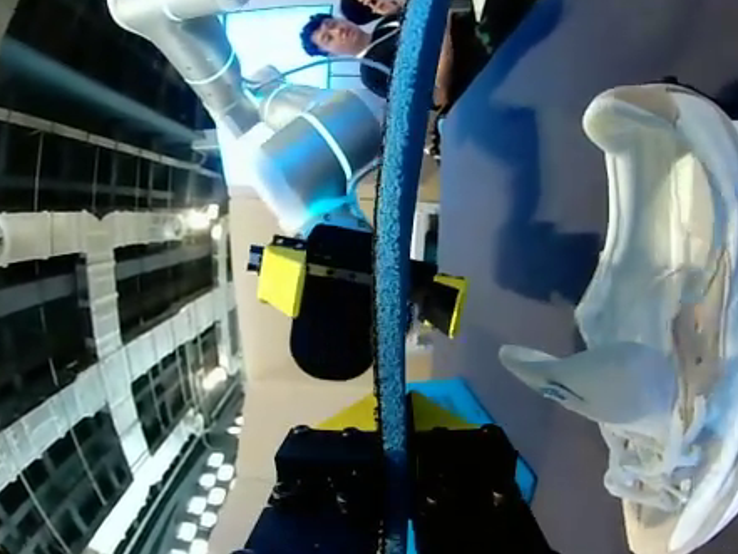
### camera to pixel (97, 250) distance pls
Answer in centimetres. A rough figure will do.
383 cm.

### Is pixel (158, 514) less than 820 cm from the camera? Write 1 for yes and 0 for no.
1

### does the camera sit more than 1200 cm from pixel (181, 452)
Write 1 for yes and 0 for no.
0

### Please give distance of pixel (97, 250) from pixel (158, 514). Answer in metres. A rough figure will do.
4.22 m.

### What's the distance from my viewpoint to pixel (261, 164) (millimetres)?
348 mm.

